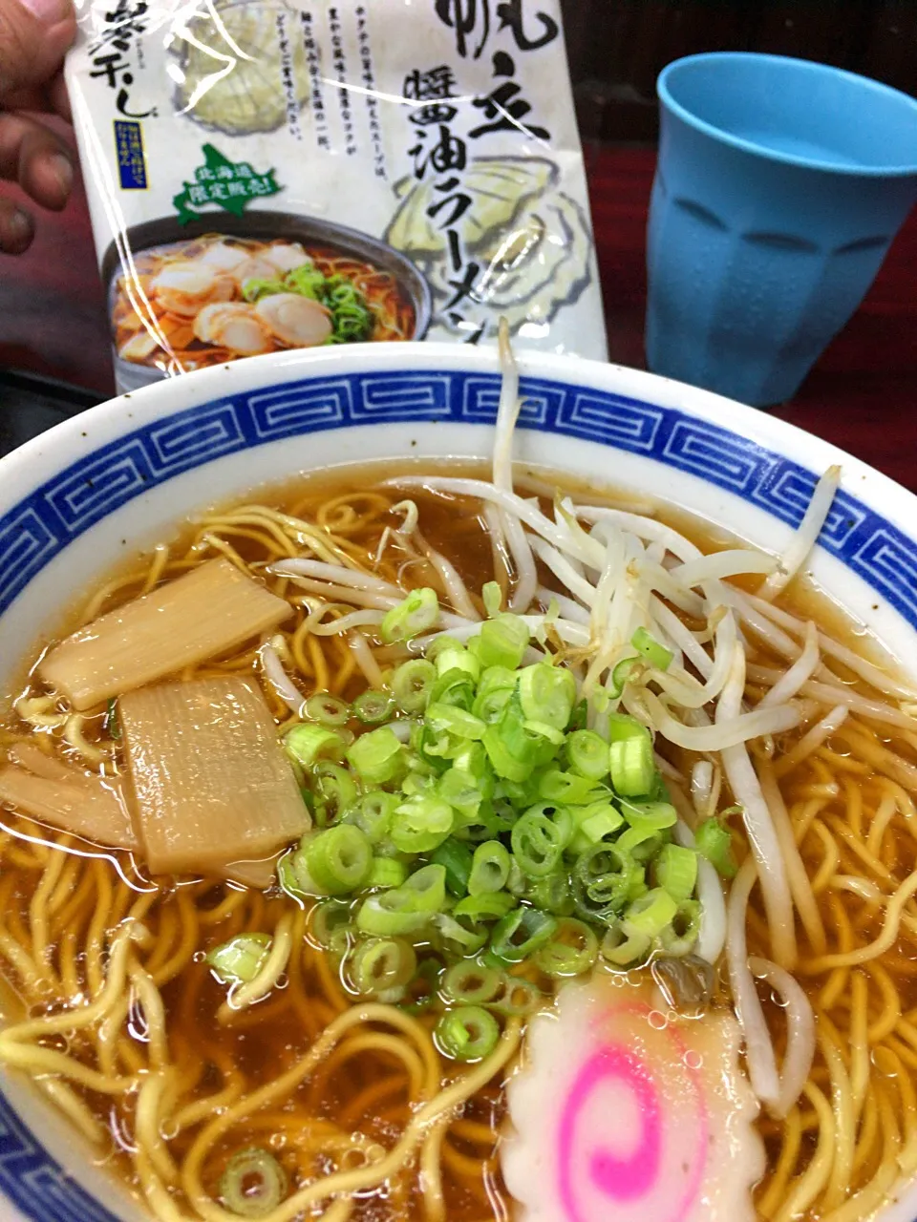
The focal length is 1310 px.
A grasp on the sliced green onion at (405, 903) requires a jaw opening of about 0.9 cm.
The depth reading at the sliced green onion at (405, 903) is 25.7 cm.
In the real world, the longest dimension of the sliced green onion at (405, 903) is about 1.9 cm.
